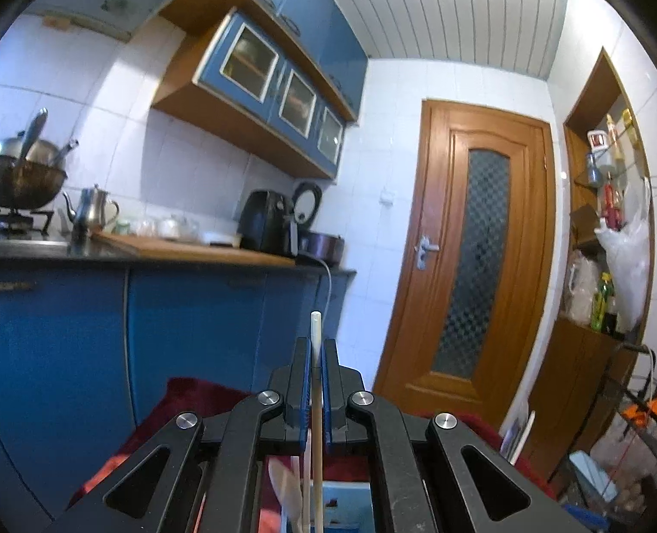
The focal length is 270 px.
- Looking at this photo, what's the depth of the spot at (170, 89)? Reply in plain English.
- The depth of the spot at (170, 89) is 65.7 centimeters.
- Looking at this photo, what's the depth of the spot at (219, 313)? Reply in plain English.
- The depth of the spot at (219, 313) is 66.2 centimeters.
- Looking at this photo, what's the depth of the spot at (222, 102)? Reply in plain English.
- The depth of the spot at (222, 102) is 74.6 centimeters.
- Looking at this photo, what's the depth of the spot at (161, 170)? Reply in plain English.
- The depth of the spot at (161, 170) is 85.6 centimeters.
